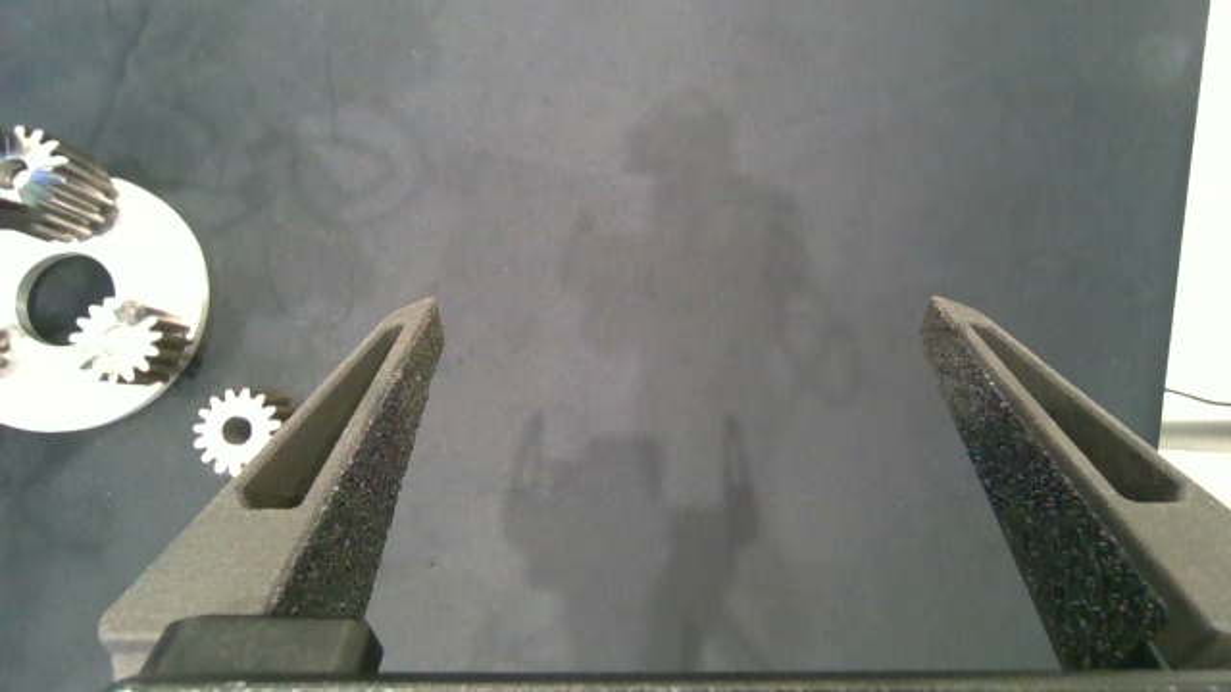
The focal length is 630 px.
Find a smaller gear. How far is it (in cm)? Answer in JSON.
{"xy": [245, 416], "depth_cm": 30.9}
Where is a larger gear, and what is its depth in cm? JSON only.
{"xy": [52, 181], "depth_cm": 29.7}
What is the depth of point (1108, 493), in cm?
7.8
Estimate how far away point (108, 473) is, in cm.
32.6
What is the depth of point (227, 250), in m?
0.34
